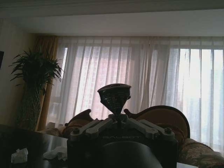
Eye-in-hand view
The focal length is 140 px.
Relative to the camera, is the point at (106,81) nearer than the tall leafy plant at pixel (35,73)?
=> no
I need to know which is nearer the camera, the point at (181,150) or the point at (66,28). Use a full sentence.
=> Between the point at (181,150) and the point at (66,28), the one more in the foreground is the point at (181,150).
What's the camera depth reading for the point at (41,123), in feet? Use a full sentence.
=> From where the picture was taken, the point at (41,123) is about 9.0 feet away.
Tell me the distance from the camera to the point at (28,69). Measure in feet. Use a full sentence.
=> The point at (28,69) appears at a camera distance of 6.9 feet.
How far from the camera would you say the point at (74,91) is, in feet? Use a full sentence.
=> Judging by eye, the point at (74,91) is 9.1 feet from the camera.
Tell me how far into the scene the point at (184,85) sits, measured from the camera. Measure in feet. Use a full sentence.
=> From the lens, the point at (184,85) is about 7.7 feet away.
